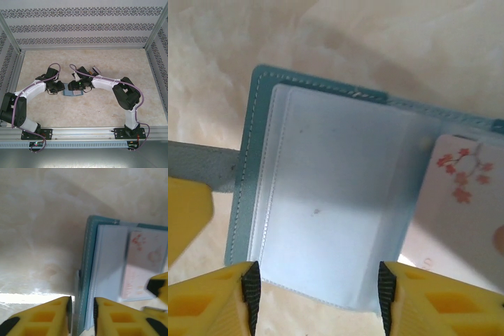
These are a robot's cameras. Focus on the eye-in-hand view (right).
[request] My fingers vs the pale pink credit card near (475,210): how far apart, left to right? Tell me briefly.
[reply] Probably 57 mm to the right.
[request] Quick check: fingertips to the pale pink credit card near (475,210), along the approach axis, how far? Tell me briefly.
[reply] It's 14 mm.
